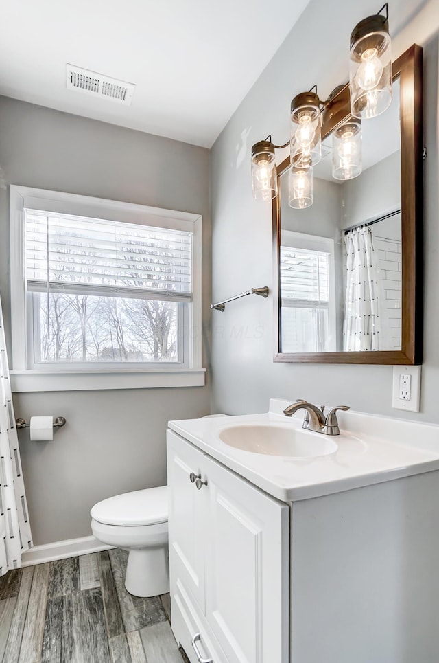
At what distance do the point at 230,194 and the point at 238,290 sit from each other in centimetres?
59

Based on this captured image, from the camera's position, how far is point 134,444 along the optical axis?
6.91ft

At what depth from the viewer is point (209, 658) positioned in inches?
39.1

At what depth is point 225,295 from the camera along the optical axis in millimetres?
2133

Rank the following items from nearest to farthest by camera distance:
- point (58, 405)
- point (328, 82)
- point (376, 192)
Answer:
point (376, 192) → point (328, 82) → point (58, 405)

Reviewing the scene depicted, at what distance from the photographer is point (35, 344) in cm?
194

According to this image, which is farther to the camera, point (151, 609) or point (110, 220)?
point (110, 220)

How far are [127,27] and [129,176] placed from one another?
752 millimetres

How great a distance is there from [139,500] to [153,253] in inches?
55.9

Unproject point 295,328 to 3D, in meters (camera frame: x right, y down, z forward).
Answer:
(0.32, -0.01, 1.46)

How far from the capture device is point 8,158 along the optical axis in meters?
1.88

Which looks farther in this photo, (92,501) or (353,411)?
(92,501)

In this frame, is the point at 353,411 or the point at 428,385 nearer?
the point at 428,385

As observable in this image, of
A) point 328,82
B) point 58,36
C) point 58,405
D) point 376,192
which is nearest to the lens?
point 376,192

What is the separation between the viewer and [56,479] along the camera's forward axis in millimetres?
1925

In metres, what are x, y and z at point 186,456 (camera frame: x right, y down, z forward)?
(-0.11, 0.42, 1.17)

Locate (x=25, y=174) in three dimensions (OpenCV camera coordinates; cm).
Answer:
(-106, -85, 191)

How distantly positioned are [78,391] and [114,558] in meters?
0.93

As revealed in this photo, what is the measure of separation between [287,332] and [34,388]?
4.52 ft

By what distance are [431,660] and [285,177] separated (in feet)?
5.36

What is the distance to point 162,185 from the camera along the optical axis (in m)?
2.23

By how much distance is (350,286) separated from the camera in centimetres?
118

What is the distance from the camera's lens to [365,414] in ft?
3.61
